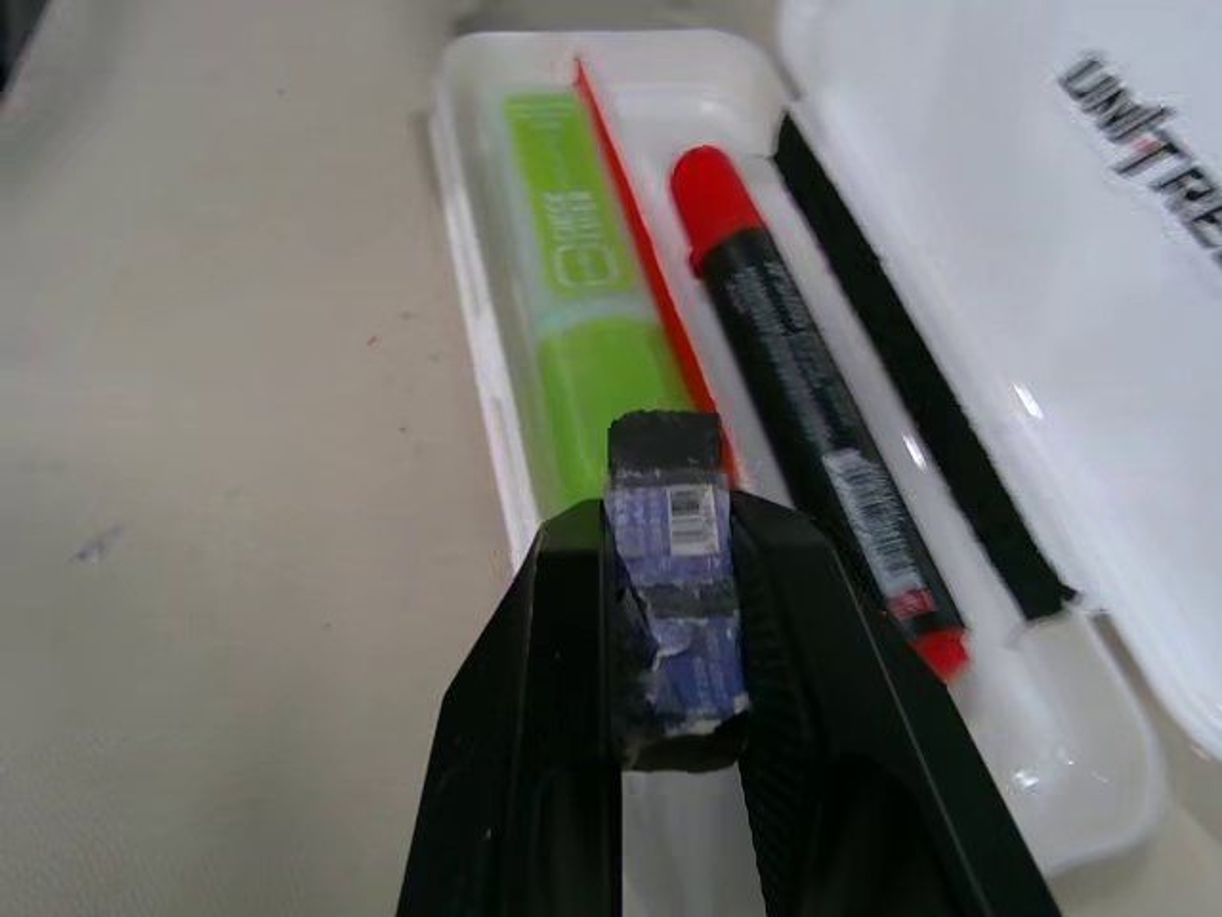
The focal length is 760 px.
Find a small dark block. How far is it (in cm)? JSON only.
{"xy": [673, 574], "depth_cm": 7.9}
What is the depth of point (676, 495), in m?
0.086
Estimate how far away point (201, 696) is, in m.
0.125
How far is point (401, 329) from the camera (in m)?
0.165
